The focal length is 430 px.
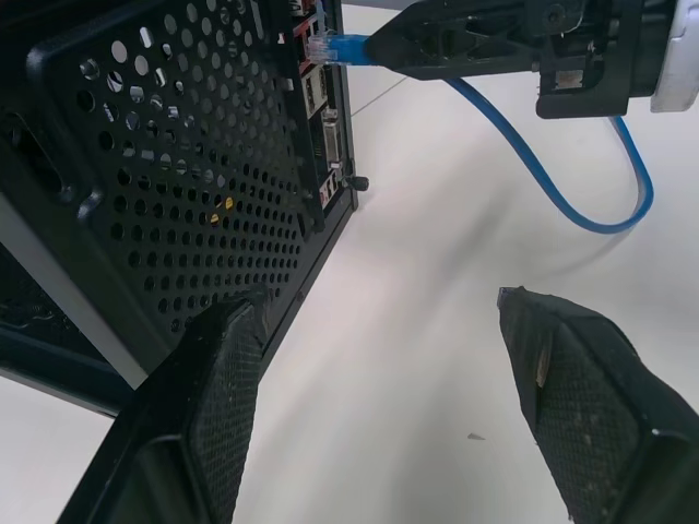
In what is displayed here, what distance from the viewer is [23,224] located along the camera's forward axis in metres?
0.10

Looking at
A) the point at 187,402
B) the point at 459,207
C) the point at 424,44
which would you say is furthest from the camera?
the point at 459,207

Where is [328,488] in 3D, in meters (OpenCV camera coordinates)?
(-0.009, 0.091, 0.174)

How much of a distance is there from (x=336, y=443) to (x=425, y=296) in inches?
3.68

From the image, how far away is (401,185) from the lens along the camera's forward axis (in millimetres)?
310

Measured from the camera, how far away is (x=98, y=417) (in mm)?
211

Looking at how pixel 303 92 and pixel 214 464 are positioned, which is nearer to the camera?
pixel 214 464

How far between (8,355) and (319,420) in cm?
18.0

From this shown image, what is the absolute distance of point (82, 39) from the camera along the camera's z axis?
0.325 feet

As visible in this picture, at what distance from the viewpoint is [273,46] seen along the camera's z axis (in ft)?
0.56

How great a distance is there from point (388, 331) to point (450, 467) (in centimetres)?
7.3

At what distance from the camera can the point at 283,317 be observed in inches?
8.89

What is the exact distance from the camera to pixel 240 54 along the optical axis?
6.06 inches

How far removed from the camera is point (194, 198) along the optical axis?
0.14m

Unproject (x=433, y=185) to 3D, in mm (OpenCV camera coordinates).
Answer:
(59, -56, 306)

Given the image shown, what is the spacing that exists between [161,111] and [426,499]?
0.546 ft

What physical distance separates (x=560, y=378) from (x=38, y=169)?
11.7cm

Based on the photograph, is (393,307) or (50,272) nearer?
(50,272)

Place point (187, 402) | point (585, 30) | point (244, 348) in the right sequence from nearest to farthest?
point (187, 402)
point (244, 348)
point (585, 30)

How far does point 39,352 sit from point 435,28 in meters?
0.25

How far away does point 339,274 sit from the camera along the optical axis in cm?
25.9

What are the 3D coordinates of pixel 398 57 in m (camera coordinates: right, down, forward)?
(0.019, -0.082, 0.170)

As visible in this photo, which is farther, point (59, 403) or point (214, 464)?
point (59, 403)
